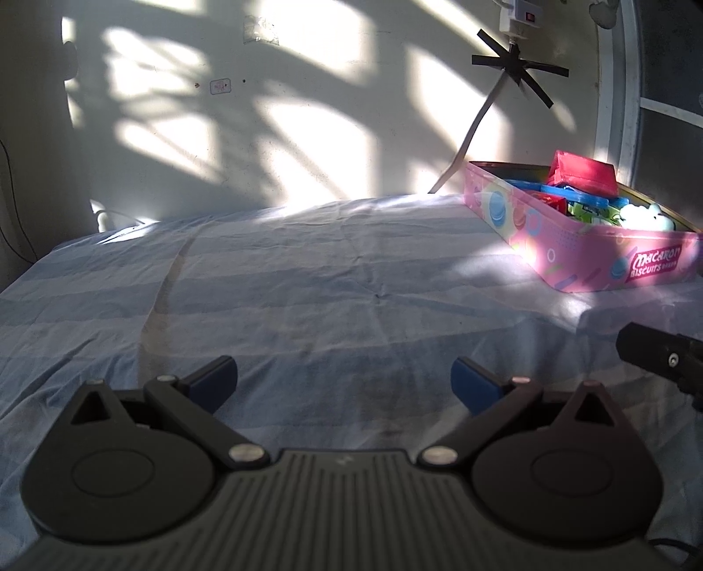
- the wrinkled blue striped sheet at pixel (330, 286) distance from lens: 296 millimeters
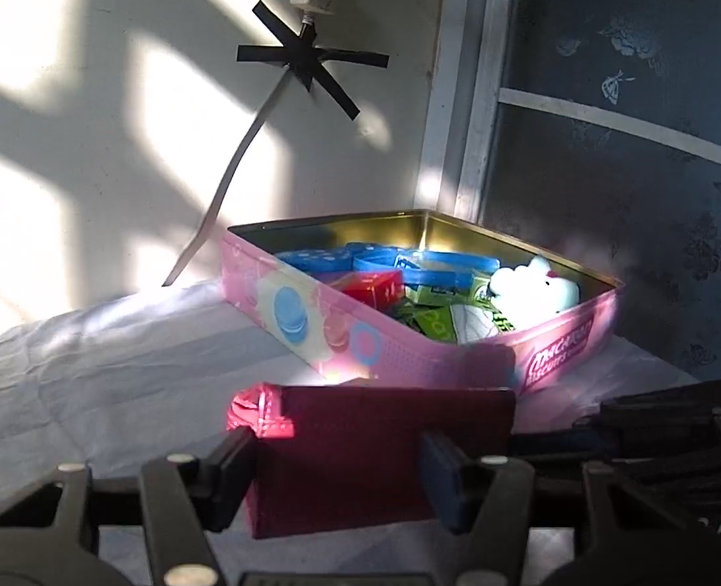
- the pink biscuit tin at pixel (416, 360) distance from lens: 290 millimeters
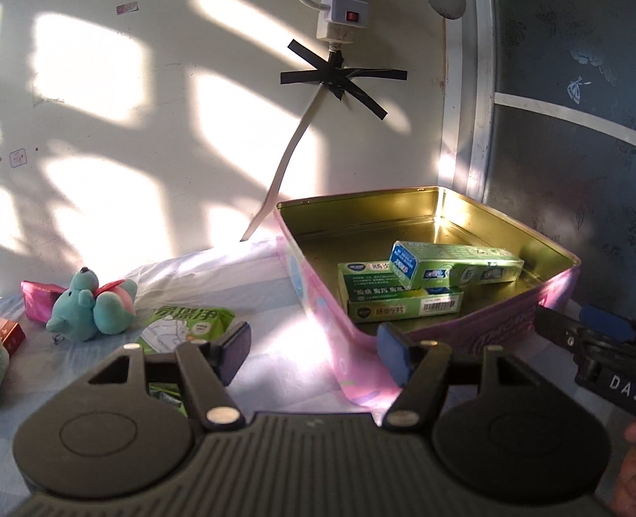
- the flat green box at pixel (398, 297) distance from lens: 288 millimeters
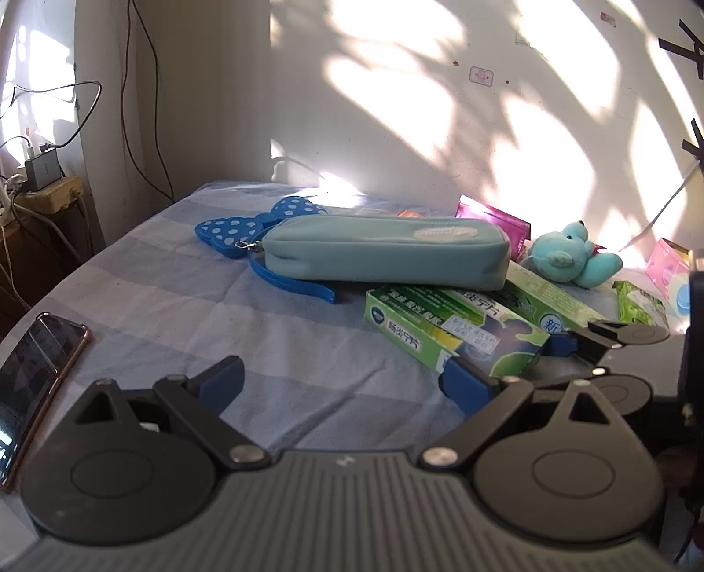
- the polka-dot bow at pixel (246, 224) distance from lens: 348 millimeters
